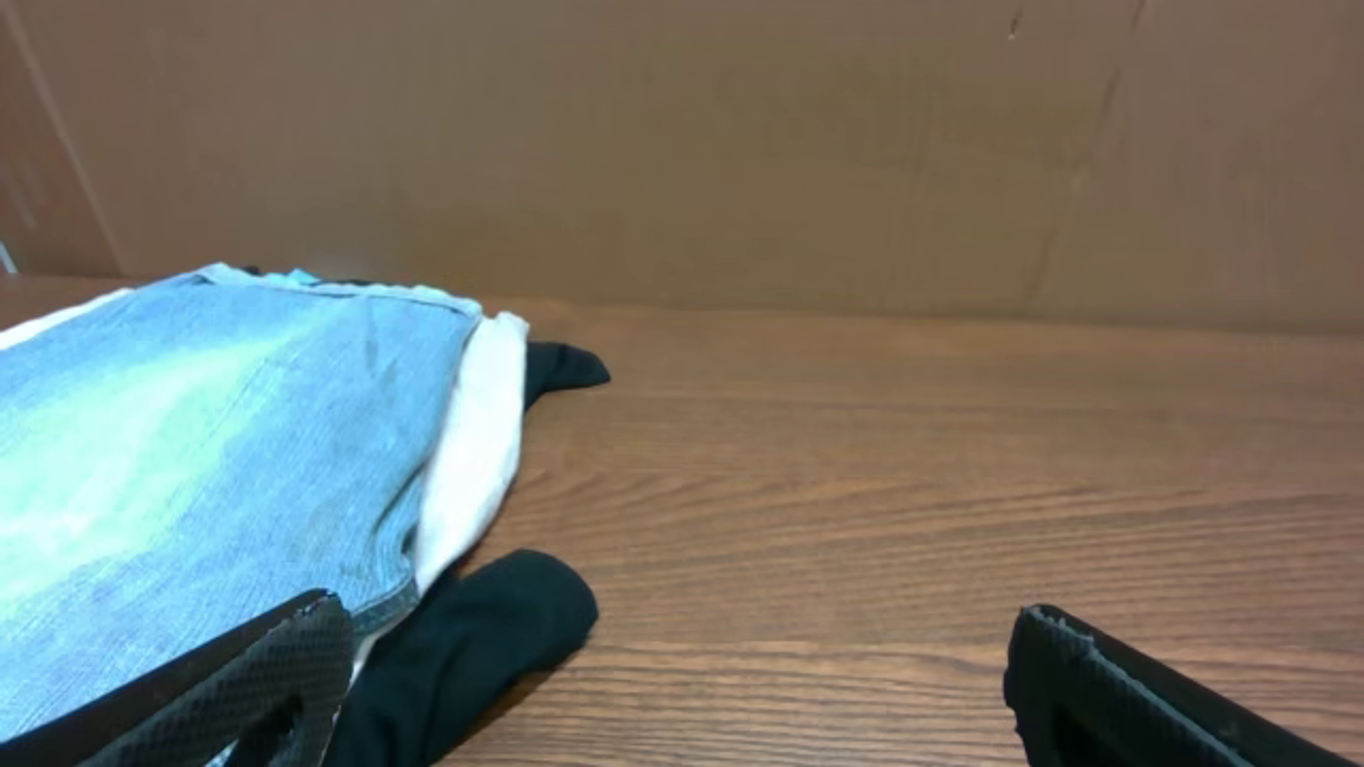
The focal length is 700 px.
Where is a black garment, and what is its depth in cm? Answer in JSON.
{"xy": [495, 627], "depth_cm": 27.0}
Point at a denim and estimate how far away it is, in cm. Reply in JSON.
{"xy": [224, 408], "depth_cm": 33.5}
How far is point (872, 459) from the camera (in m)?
0.437
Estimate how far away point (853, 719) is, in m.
0.276
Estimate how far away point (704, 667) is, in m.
0.292
